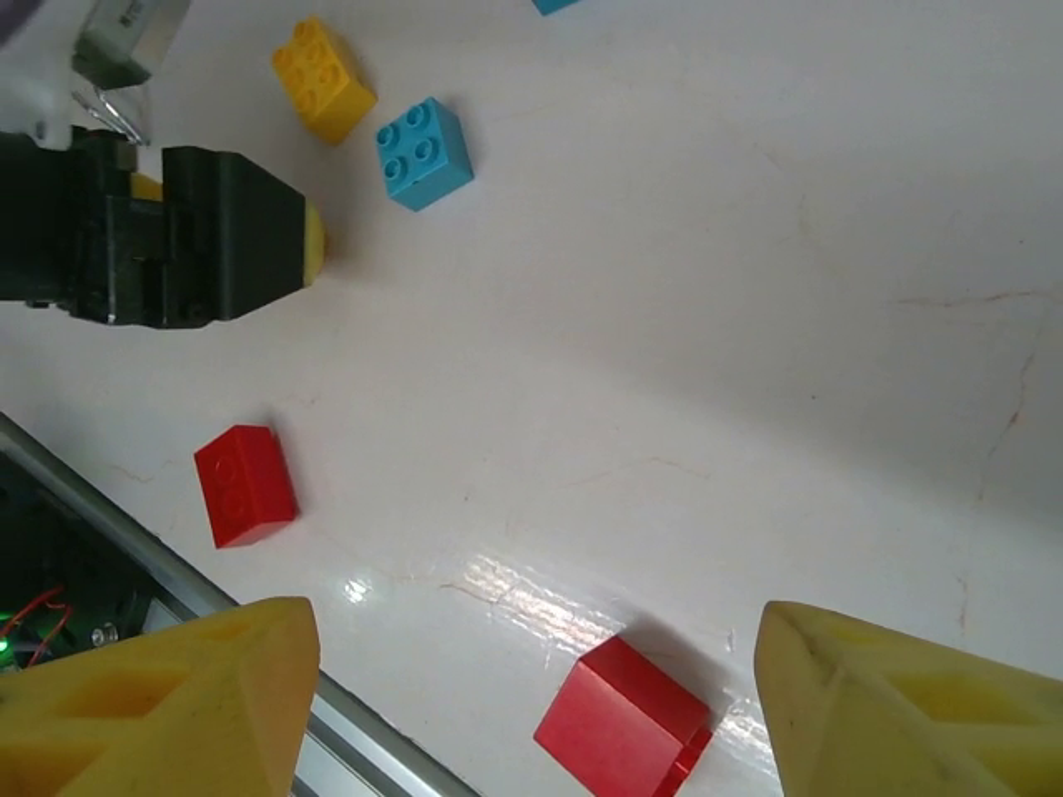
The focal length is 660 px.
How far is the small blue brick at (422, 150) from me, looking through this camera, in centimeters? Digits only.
26.0
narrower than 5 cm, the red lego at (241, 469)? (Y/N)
Y
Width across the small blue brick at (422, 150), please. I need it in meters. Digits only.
0.036
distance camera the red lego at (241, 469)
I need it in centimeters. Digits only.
28.9
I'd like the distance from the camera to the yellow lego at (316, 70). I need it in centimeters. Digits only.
29.5
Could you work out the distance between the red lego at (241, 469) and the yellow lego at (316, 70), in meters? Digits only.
0.183
